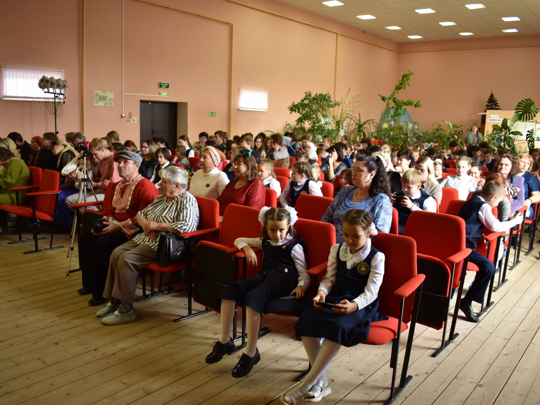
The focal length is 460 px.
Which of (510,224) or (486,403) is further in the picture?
(510,224)

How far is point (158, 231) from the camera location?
356 centimetres

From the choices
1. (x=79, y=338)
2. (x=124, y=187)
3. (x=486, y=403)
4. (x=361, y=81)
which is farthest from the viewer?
(x=361, y=81)

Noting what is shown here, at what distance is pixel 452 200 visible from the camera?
4100mm

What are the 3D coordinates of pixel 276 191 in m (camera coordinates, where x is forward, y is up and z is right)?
(4.46, 0.10, 0.06)

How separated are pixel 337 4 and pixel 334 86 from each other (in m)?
2.90

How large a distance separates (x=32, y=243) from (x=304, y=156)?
12.9 ft

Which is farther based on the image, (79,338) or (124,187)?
(124,187)

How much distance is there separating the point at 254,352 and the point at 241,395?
28cm

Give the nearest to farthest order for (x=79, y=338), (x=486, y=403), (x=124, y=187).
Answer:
(x=486, y=403), (x=79, y=338), (x=124, y=187)

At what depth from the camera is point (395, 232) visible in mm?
3479

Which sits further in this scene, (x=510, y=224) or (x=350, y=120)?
(x=350, y=120)

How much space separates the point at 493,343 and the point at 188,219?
2403 millimetres

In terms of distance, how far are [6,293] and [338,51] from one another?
12890 millimetres

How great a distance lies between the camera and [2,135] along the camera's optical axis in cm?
808

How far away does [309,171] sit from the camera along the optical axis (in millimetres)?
4590

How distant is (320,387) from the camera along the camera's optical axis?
8.30ft

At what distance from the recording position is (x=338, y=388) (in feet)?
8.70

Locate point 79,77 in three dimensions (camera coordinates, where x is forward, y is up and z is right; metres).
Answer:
(8.91, 2.44, -3.73)

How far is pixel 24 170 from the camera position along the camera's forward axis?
548 cm

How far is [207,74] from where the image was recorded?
1109cm

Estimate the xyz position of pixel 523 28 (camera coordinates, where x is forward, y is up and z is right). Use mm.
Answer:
(14429, 5474, 7989)

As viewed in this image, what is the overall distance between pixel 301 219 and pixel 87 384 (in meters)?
1.63
